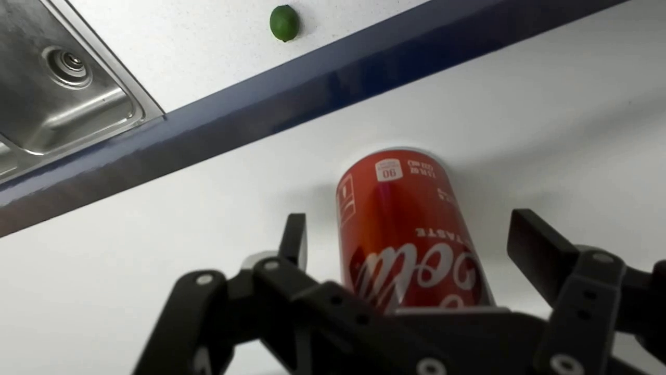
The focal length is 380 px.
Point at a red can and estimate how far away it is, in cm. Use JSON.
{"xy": [410, 261], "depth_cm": 13.4}
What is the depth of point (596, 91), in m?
0.161
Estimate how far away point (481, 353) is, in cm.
8.1
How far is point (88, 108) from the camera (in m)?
1.003
